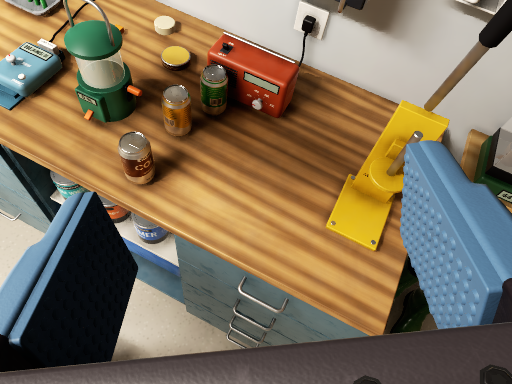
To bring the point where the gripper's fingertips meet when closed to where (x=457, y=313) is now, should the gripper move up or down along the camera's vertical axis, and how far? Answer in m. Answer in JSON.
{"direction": "down", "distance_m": 0.021}

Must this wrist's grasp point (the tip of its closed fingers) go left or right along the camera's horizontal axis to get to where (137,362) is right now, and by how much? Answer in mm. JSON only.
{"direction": "left", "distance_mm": 20}

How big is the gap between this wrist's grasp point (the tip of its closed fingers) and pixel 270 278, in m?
0.707

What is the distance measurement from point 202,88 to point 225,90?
0.055m

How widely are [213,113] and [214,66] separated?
117mm

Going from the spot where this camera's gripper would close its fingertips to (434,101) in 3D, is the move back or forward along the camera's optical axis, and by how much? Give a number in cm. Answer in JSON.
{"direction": "forward", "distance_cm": 52.0}

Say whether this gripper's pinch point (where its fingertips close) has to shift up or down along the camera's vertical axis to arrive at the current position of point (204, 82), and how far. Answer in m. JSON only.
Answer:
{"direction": "up", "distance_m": 0.264}

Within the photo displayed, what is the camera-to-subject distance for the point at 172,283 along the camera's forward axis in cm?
158.5

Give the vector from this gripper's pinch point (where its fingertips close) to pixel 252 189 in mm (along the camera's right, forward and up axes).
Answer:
(-8, 789, 13)

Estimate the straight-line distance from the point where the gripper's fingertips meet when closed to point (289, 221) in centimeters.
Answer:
76.3

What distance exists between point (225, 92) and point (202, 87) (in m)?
0.057

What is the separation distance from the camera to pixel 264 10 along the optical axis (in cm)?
108.8

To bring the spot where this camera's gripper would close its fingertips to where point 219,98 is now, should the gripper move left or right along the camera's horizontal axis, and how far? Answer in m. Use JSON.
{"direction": "left", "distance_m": 0.089}

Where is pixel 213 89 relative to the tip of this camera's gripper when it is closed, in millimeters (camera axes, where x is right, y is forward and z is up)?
(-100, 801, 249)

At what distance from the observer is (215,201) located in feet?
2.929

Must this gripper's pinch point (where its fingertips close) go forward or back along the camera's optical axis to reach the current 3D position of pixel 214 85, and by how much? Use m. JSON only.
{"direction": "forward", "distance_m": 0.793}

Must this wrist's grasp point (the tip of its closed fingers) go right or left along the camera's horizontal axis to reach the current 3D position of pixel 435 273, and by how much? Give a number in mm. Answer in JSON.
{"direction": "right", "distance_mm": 47}

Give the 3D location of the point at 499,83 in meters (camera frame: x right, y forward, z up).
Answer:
(0.585, 0.949, 0.261)

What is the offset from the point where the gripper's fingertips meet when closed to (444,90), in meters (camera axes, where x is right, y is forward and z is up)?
(0.293, 0.482, 0.164)

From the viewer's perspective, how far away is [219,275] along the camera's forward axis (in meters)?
1.014
